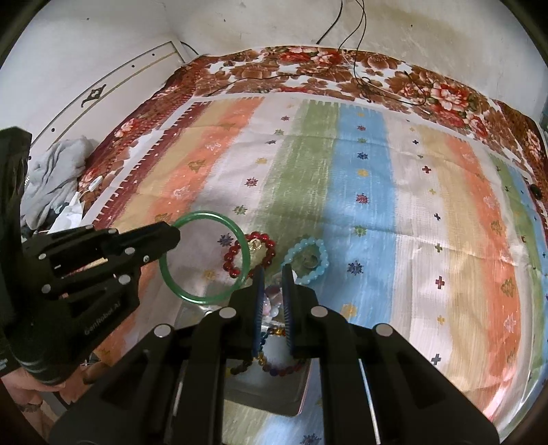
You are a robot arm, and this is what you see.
**Question:** Can you tell if the surface at <176, 102> is more than 500 millimetres away from the camera?
[A] Yes [B] No
**Answer:** A

**Question:** Need depth of the surface at <373, 341> from the camera.
[A] 18 millimetres [B] 63 millimetres [C] 34 millimetres
**Answer:** B

**Question:** Is the surface at <212, 274> nearer than 200 millimetres to the camera or not?
[A] Yes [B] No
**Answer:** B

**Question:** Could you work out the distance between the surface at <212, 274> and the surface at <248, 201>?
[A] 199 millimetres [B] 133 millimetres
**Answer:** B

**Question:** The surface at <303, 331> is how far from the camera?
[A] 34 millimetres [B] 72 millimetres
**Answer:** B

**Question:** Distance of the surface at <146, 315> relative to the surface at <303, 331>?
[A] 451 millimetres [B] 276 millimetres
**Answer:** B

**Question:** How far is the surface at <421, 169> located from the surface at <373, 341>?
[A] 414 millimetres [B] 202 millimetres [C] 98 millimetres [D] 849 millimetres
**Answer:** A

**Question:** What depth does the camera see the surface at <421, 169> at?
[A] 344 millimetres [B] 161 millimetres
**Answer:** A

